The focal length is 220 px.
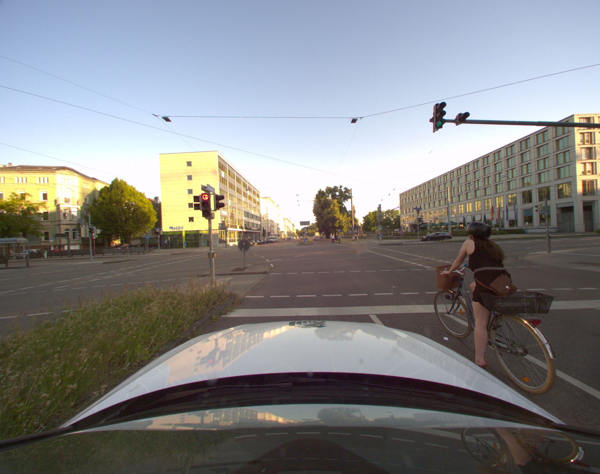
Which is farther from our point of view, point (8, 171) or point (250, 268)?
point (8, 171)

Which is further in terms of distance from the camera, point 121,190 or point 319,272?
point 121,190

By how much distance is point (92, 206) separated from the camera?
4746 cm

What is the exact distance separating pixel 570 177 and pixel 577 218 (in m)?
8.21

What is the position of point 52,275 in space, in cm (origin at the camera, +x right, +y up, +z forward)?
(-1586, -245, 1415)

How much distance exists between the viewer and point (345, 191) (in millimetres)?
67478

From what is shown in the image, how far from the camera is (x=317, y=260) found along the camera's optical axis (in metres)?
14.4

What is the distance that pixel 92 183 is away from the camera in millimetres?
50953

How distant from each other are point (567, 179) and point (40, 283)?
76.0 m

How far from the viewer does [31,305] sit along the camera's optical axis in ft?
21.8

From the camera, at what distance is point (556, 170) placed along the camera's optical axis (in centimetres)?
4738

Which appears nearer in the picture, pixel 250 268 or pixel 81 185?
pixel 250 268

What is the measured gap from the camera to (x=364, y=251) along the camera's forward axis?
781 inches

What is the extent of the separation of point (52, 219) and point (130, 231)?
14.1 metres

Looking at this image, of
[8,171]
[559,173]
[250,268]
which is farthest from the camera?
[559,173]

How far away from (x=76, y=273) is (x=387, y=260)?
1969 cm

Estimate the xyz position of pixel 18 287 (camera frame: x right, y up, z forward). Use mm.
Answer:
(-13442, -2396, 10566)

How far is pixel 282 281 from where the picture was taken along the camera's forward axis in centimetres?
799

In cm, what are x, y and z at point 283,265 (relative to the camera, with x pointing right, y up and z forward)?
(-114, -164, 1260)

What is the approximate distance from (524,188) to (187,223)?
81658 millimetres

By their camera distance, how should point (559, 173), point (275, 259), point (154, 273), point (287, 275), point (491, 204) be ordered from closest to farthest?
point (287, 275), point (154, 273), point (275, 259), point (559, 173), point (491, 204)

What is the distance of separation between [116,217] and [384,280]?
54.3 metres

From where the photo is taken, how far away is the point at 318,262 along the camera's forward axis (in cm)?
1353
